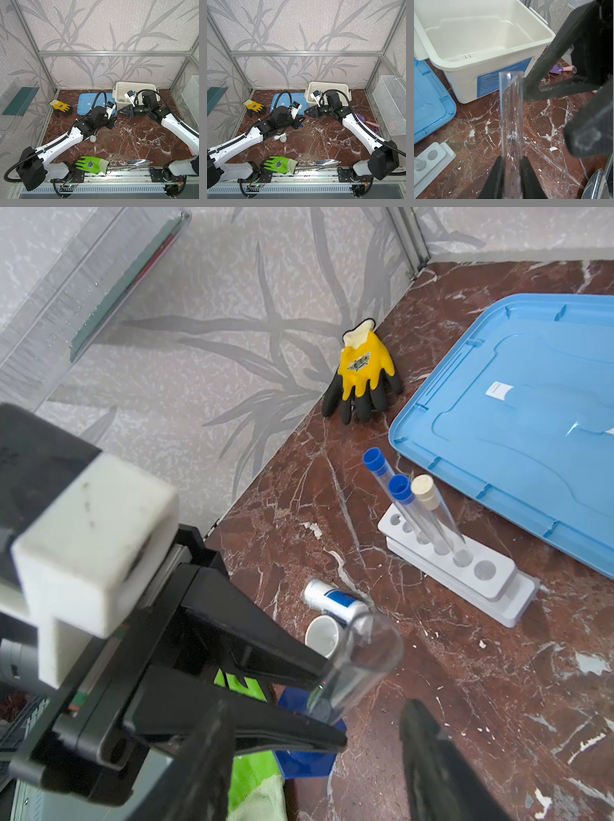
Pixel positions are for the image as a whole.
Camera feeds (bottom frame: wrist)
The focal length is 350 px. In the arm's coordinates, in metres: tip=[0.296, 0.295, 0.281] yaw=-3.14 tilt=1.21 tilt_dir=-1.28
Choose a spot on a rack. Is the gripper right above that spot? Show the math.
Rack: at (455, 574)
Going straight down, the gripper lands at: (517, 762)
Error right in the picture ≈ 0.002 m
Error up in the picture ≈ 0.130 m
Picture right, in the arm's axes = (cos(yaw), sin(yaw)) = (cos(-3.14), sin(-3.14)) = (-1.000, -0.002)
Picture up, in the arm's axes = (-sin(yaw), cos(yaw)) = (0.002, -1.000)
Move = error right * picture right + error up * picture up = 0.002 * (-1.000, -0.002) + 0.130 * (0.002, -1.000) = (-0.002, -0.130) m
Target = tip + move = (0.296, 0.295) + (-0.002, -0.130) = (0.294, 0.165) m
Distance to move = sqrt((-0.002)^2 + (-0.130)^2) = 0.130 m
Lined up (within 0.02 m)? 0.130 >= 0.02, so no
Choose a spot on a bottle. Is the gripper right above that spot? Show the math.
Bottle: at (333, 599)
Going straight down, the gripper lands at: (517, 762)
Error right in the picture ≈ -0.142 m
Error up in the picture ≈ 0.153 m
Picture right, in the arm's axes = (cos(yaw), sin(yaw)) = (cos(-3.14), sin(-3.14)) = (-1.000, -0.002)
Picture up, in the arm's axes = (-sin(yaw), cos(yaw)) = (0.002, -1.000)
Move = error right * picture right + error up * picture up = -0.142 * (-1.000, -0.002) + 0.153 * (0.002, -1.000) = (0.142, -0.153) m
Target = tip + move = (0.296, 0.295) + (0.142, -0.153) = (0.438, 0.142) m
Distance to move = sqrt(0.142^2 + (-0.153)^2) = 0.209 m
Lined up (within 0.02 m)? 0.209 >= 0.02, so no
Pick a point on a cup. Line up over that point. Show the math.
Cup: at (323, 635)
Going straight down, the gripper lands at: (517, 762)
Error right in the picture ≈ -0.158 m
Error up in the picture ≈ 0.118 m
Picture right, in the arm's axes = (cos(yaw), sin(yaw)) = (cos(-3.14), sin(-3.14)) = (-1.000, -0.002)
Picture up, in the arm's axes = (-sin(yaw), cos(yaw)) = (0.002, -1.000)
Move = error right * picture right + error up * picture up = -0.158 * (-1.000, -0.002) + 0.118 * (0.002, -1.000) = (0.158, -0.118) m
Target = tip + move = (0.296, 0.295) + (0.158, -0.118) = (0.454, 0.177) m
Distance to move = sqrt(0.158^2 + (-0.118)^2) = 0.197 m
Already lined up (within 0.02 m)? 0.197 >= 0.02, so no
